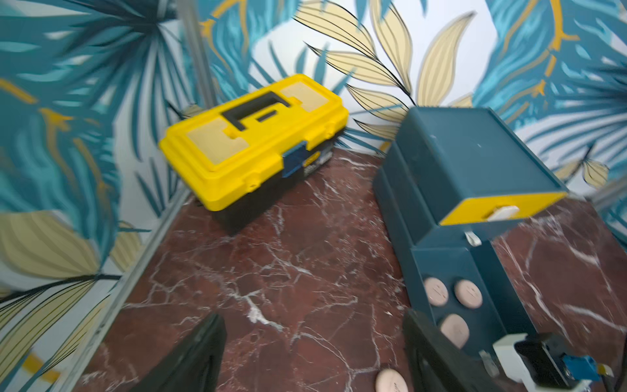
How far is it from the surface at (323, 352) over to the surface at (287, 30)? 61 cm
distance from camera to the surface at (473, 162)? 35 cm
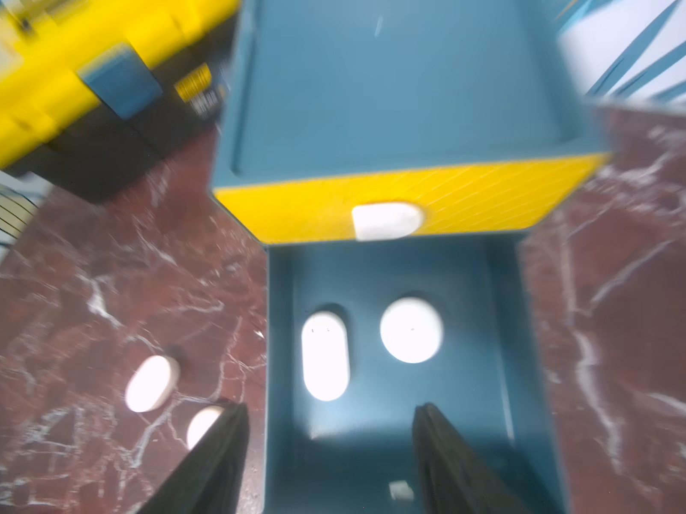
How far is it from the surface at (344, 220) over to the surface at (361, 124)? 5 cm
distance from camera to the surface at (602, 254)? 33 cm
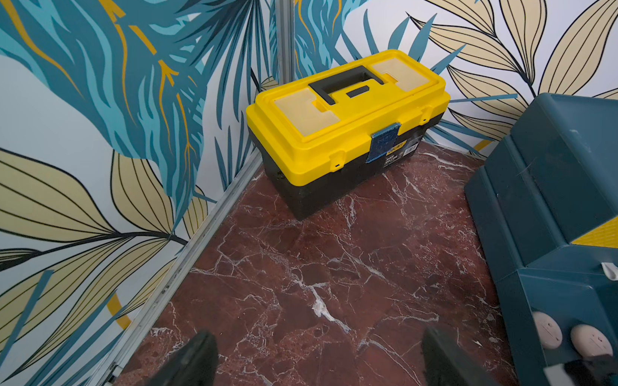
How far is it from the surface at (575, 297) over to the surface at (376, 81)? 50 cm
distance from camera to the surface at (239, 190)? 54 cm
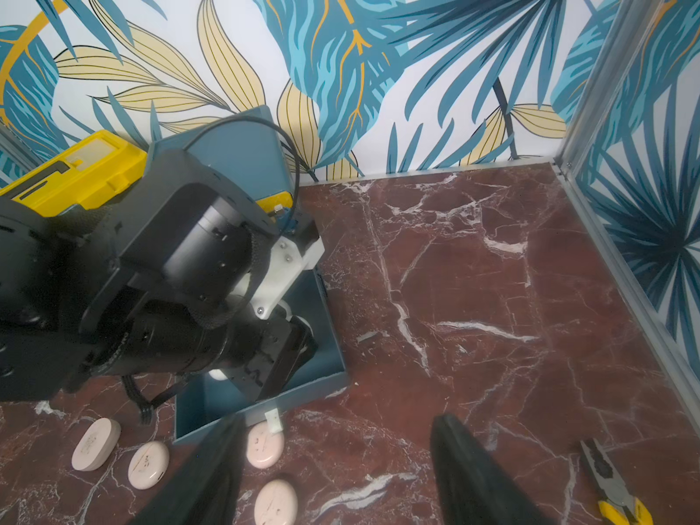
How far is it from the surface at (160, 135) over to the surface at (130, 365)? 64 cm
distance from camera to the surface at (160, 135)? 63 cm
